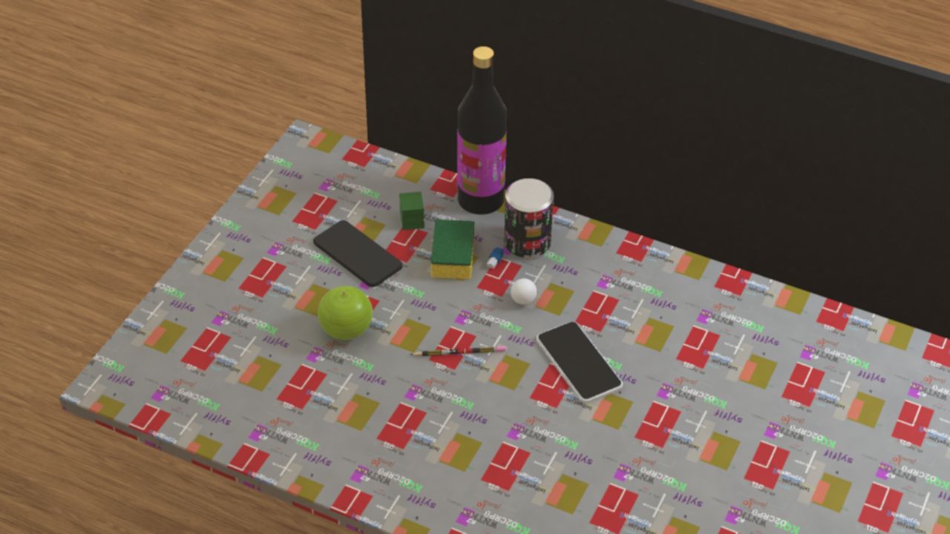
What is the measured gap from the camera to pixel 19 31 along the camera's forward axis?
424.5 centimetres

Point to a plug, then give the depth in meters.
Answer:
(495, 257), 2.615 meters

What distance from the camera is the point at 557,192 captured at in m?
3.071

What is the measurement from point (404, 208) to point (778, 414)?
0.667 m

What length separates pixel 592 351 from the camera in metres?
2.488

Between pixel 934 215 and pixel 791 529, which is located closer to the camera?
pixel 791 529

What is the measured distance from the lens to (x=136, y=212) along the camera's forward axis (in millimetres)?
3795

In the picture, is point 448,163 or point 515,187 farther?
point 448,163

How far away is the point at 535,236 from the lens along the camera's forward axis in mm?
2594

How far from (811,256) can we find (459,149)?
2.238 feet

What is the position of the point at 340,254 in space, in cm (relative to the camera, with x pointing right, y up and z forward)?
(-21.0, 1.9, 262.3)

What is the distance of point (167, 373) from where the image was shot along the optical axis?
2462mm

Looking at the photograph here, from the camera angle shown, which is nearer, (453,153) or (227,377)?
(227,377)

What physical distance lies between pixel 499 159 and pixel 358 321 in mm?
364

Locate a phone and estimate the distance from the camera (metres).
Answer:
[358, 254], 2.624 metres

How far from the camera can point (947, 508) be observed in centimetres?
230.8

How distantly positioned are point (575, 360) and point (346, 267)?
15.63 inches

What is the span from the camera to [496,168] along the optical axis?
8.657ft

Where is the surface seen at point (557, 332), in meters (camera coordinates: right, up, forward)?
(0.123, -0.098, 2.514)
